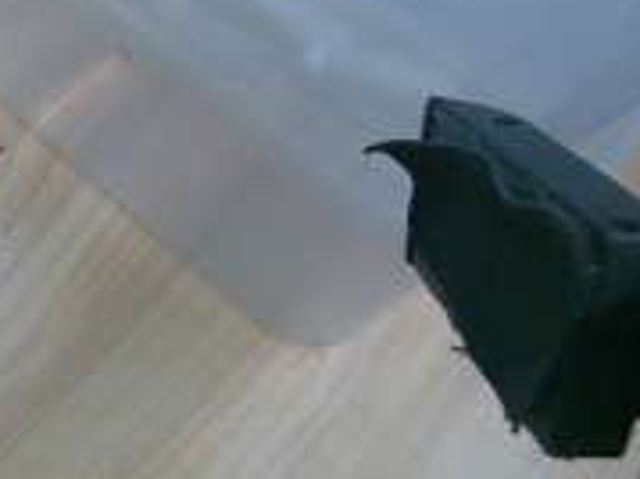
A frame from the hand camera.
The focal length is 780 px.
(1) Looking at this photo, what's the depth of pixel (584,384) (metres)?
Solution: Approximately 0.088 m
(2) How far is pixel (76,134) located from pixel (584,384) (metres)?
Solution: Approximately 0.189 m
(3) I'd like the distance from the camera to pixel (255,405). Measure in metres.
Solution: Approximately 0.239 m
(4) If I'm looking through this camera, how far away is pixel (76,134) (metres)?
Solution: Approximately 0.239 m
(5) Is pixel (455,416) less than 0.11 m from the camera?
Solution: No
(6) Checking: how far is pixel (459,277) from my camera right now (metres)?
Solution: Approximately 0.105 m
